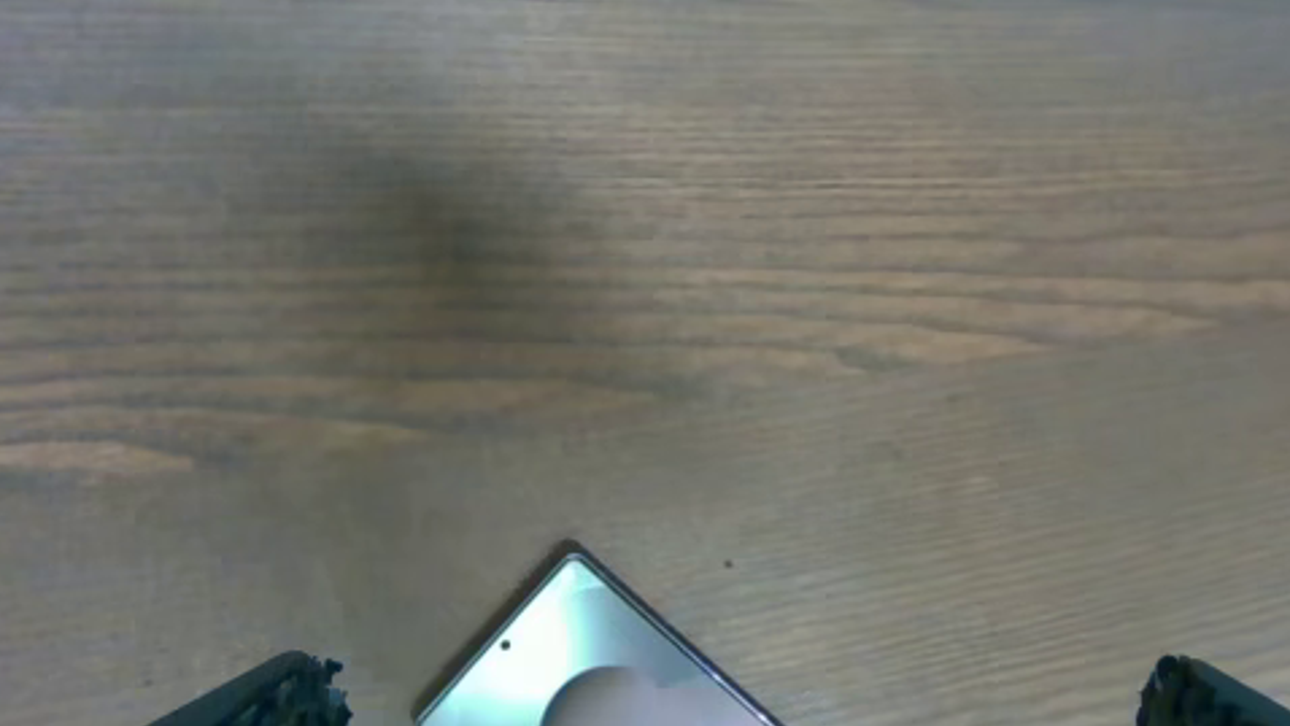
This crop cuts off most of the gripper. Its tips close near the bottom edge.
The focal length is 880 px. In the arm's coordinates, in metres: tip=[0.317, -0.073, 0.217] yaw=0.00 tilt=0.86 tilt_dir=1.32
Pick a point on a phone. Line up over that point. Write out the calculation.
Phone: at (592, 724)
Going straight down, the gripper lands at: (564, 722)
Gap right in the image: about 0.009 m
Gap up in the image: about -0.001 m
Image right, in the arm's axes = (cos(yaw), sin(yaw)) = (cos(0.00), sin(0.00)) = (1.000, 0.000)
Image up, in the arm's axes = (-sin(yaw), cos(yaw)) = (0.000, 1.000)
Move = gap right * image right + gap up * image up = 0.009 * (1.000, 0.000) + (-0.001) * (0.000, 1.000) = (0.009, -0.001) m
Target = tip + move = (0.317, -0.073) + (0.009, -0.001) = (0.326, -0.074) m
Length of the move = sqrt(0.009^2 + (-0.001)^2) = 0.009 m
Lined up already (within 0.02 m)? 0.009 < 0.02, so yes
